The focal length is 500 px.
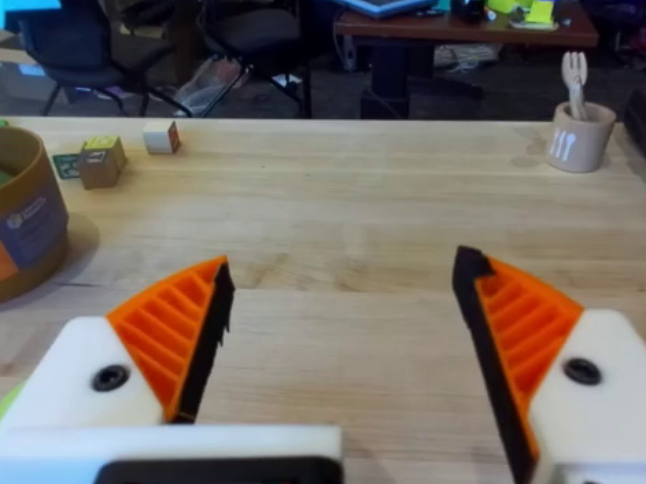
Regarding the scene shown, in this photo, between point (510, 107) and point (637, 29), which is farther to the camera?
point (637, 29)

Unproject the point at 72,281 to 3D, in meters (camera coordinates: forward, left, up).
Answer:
(0.416, 0.206, -0.033)

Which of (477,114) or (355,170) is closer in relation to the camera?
(355,170)

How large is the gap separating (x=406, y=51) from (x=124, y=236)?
117.1 centimetres

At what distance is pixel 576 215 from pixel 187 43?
2413 mm

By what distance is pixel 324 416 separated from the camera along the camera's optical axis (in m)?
0.321

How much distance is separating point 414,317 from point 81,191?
36.3cm

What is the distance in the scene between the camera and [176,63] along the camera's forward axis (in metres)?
2.481

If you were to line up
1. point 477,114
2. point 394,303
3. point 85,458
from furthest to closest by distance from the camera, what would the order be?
point 477,114 > point 394,303 > point 85,458

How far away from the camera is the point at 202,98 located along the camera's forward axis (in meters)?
2.460

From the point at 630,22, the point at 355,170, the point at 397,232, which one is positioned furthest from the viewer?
the point at 630,22

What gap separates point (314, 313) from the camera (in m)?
0.386

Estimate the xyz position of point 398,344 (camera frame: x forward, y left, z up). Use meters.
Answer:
(0.362, -0.054, -0.074)

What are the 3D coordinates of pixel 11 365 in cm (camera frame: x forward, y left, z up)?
(35.4, 21.6, -8.6)

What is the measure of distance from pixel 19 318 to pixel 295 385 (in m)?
0.220

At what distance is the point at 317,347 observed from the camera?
0.361m

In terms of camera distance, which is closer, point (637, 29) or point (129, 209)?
point (129, 209)

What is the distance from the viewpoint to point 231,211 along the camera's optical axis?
487 mm

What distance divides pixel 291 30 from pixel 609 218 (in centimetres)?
197.5

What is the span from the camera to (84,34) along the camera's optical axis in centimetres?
183.4

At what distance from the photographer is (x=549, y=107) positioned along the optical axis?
241.9 cm

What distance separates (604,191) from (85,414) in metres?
0.524

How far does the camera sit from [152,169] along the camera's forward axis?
55.0 centimetres
